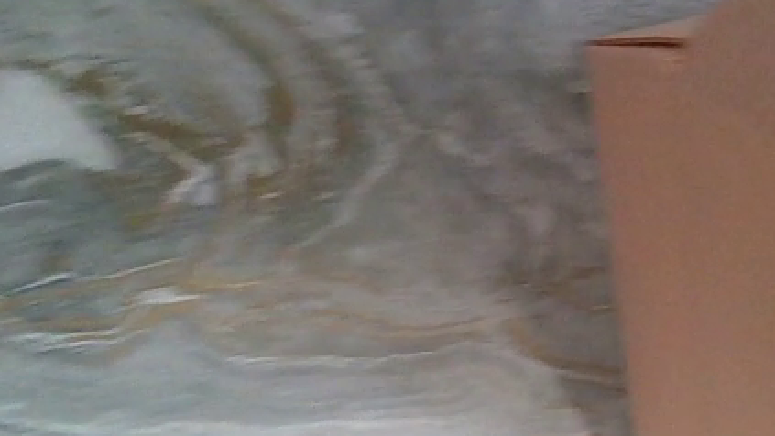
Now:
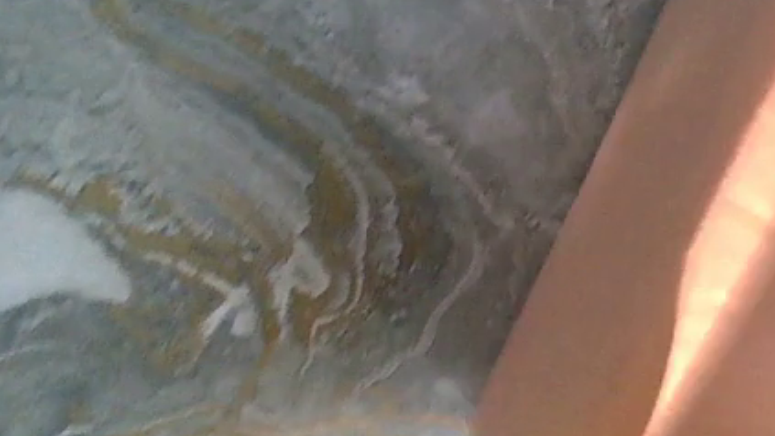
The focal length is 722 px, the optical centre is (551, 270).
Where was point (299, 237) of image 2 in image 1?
[257, 127]
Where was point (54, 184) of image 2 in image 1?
[56, 68]
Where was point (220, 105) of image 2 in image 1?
[199, 19]
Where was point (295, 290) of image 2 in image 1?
[250, 170]
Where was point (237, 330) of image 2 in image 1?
[201, 199]
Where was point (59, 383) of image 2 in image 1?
[47, 236]
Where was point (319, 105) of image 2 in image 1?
[276, 27]
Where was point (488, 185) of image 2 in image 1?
[397, 100]
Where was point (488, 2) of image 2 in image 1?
out of view
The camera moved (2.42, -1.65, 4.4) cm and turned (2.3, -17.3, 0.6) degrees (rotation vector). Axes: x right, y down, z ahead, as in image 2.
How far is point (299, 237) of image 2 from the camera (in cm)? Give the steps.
Match in image 1: (257, 127)
Lens distortion: small
With the camera's turn undone = (257, 127) rotated by (-2.3, 17.3, -0.6) degrees = (490, 168)
Disparity in x = 490 - 299 = 191 px
Pixels from centre = 490 - 551 = -61 px
Depth = (focal length · move right - pixels from centre · move ahead) / disparity = (722 · 2.42 - (-61) · 4.4) / 191 = (1747.24 - (-268.4)) / 191 = 2015.64 / 191 = 10.6 cm
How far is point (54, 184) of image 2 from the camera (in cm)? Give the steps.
Match in image 1: (56, 68)
Lens distortion: too large to triangulate
Estimated depth ≈ 9.9 cm
